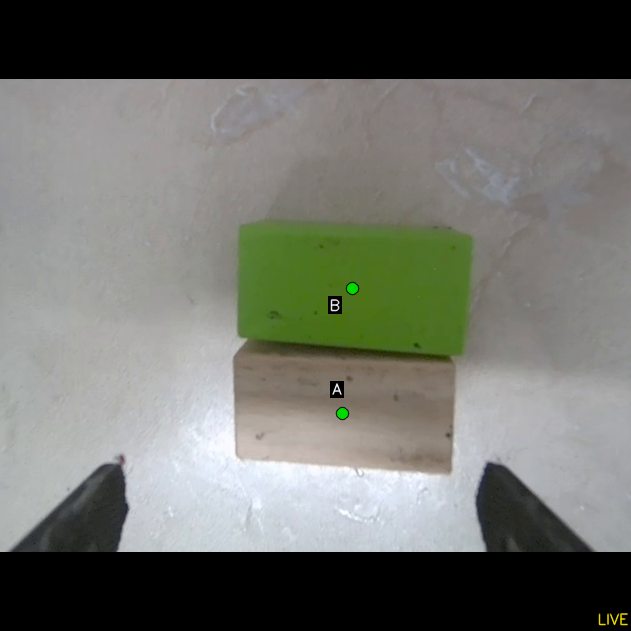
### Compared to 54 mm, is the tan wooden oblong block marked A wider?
no

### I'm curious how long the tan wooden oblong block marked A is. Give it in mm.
59 mm

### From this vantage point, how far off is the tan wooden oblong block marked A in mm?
114 mm

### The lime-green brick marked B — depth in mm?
110 mm

